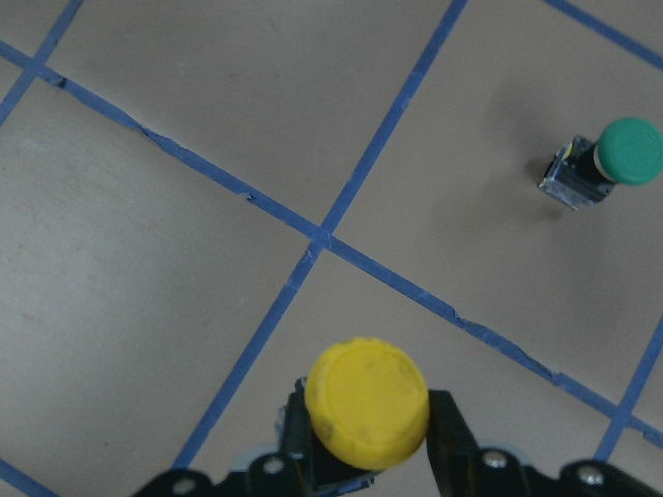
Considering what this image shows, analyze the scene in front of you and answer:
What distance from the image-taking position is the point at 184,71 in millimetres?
337

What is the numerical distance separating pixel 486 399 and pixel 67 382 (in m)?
0.277

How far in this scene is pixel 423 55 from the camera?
341mm

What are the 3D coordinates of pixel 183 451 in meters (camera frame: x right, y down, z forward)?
(-0.100, 0.134, 0.311)

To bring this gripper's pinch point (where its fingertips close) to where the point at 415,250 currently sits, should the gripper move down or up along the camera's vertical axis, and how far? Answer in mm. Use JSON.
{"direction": "up", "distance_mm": 57}

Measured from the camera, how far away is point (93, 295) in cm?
32.0

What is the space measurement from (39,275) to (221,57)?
194 millimetres

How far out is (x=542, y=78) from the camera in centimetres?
34.1

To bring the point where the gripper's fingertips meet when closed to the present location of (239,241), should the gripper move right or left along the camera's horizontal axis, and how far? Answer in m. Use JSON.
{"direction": "left", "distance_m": 0.077}

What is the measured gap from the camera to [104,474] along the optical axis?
1.012 ft

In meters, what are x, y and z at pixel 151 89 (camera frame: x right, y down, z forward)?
(-0.130, -0.109, 0.335)

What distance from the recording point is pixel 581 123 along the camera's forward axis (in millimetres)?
338

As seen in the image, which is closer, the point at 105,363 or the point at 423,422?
the point at 423,422

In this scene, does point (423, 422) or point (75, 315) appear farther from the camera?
point (75, 315)

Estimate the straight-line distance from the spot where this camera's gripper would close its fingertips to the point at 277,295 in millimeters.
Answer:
173

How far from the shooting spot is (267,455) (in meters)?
0.115

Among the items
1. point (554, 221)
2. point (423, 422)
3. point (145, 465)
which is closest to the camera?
point (423, 422)

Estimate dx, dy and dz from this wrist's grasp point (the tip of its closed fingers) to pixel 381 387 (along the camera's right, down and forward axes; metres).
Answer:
(0.003, -0.017, -0.015)

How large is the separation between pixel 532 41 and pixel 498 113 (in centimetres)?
6.0

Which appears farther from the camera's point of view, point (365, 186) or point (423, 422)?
point (365, 186)

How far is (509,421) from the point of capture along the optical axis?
1.039 feet

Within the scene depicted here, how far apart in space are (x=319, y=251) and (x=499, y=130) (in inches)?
6.00

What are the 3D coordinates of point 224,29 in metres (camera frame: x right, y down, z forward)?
(-0.081, -0.154, 0.341)

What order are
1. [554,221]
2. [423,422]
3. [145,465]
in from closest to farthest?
[423,422]
[145,465]
[554,221]

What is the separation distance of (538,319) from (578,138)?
0.396ft

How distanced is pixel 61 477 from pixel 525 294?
0.329 meters

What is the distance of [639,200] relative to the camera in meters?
0.334
